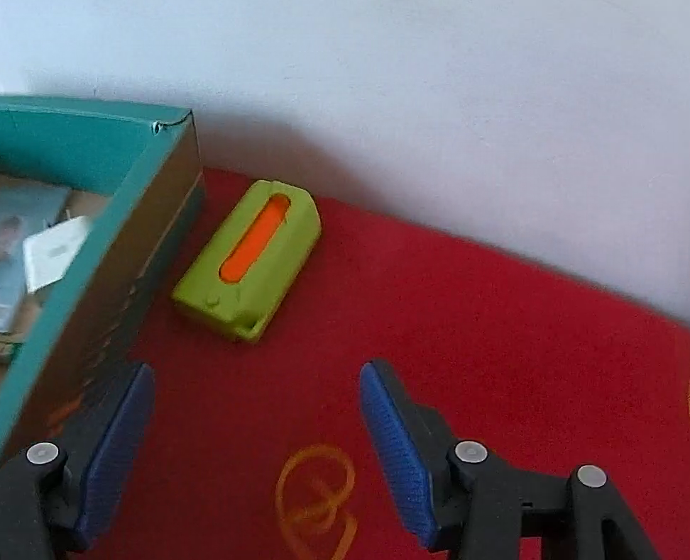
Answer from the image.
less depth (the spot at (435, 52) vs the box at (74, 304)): box at (74, 304)
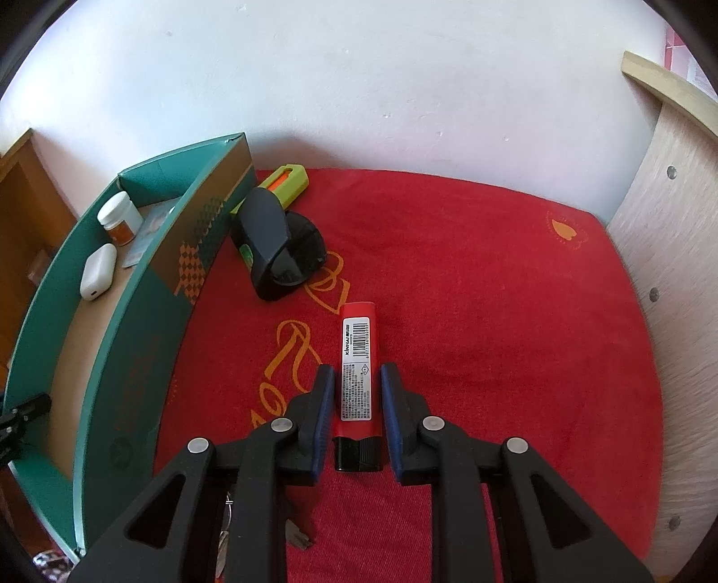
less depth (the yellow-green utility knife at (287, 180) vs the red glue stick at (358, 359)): red glue stick
